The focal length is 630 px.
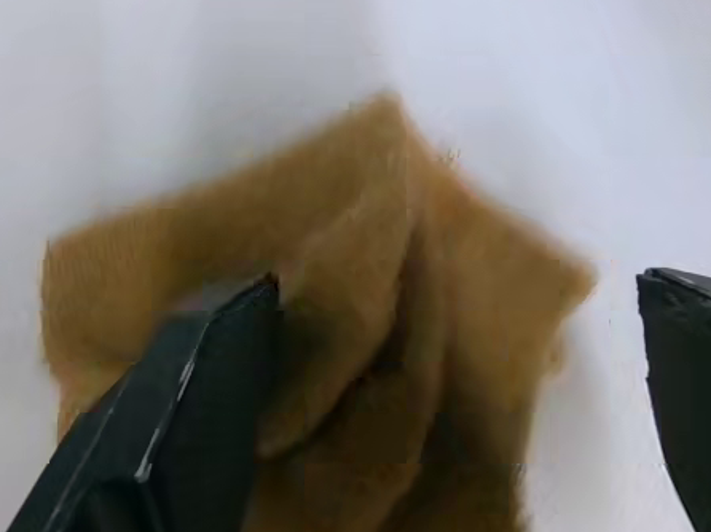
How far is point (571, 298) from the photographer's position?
0.343 feet

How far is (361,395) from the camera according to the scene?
9.5 cm

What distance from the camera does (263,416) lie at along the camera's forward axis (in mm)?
88

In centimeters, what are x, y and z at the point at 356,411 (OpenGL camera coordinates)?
(0.0, -2.1, -9.4)

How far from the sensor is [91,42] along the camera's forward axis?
15.8 centimetres

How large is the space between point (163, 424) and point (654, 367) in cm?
6.7

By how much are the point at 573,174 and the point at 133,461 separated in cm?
11.0

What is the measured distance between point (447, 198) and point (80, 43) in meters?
0.107

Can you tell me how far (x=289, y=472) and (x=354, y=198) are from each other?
0.043 metres

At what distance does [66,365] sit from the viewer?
105 millimetres

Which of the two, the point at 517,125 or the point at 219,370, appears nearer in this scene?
the point at 219,370

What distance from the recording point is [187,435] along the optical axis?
0.068 meters

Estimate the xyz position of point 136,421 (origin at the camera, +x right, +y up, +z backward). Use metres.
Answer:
(-0.022, -0.015, -0.065)

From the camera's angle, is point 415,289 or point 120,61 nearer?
point 415,289

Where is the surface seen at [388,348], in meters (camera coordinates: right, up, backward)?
(0.005, -0.012, -0.096)

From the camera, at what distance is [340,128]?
0.115 metres

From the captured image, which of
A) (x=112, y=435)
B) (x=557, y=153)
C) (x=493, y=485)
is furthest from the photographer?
(x=557, y=153)

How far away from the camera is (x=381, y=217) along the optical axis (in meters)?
0.098

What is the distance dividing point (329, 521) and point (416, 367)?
0.025 m

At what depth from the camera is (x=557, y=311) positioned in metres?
0.103

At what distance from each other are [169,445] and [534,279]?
0.212 ft

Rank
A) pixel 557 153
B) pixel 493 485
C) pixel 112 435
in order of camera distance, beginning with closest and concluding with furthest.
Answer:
pixel 112 435 → pixel 493 485 → pixel 557 153

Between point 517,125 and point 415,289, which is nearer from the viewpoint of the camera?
point 415,289
